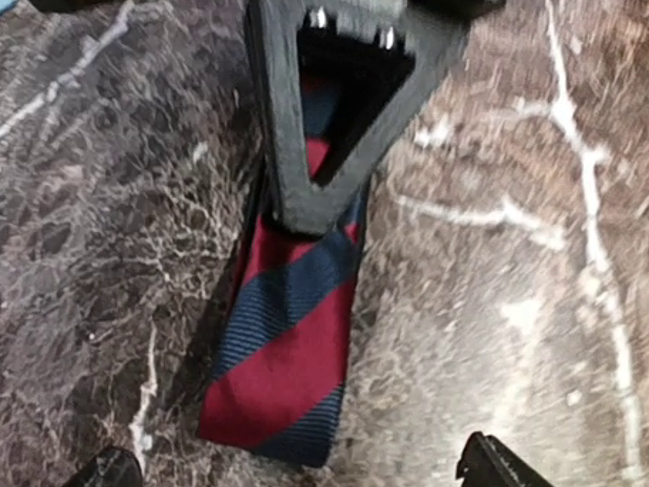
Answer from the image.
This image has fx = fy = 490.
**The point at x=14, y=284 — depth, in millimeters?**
151

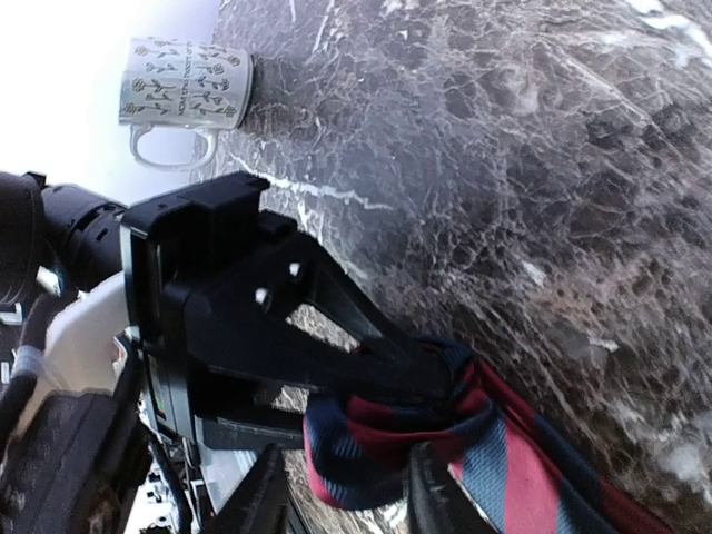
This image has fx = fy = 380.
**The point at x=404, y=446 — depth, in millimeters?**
99

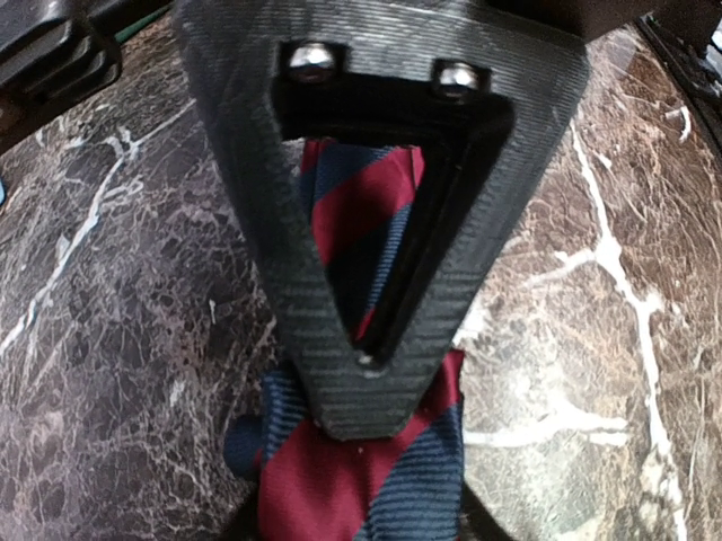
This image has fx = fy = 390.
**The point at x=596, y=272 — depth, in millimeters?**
126

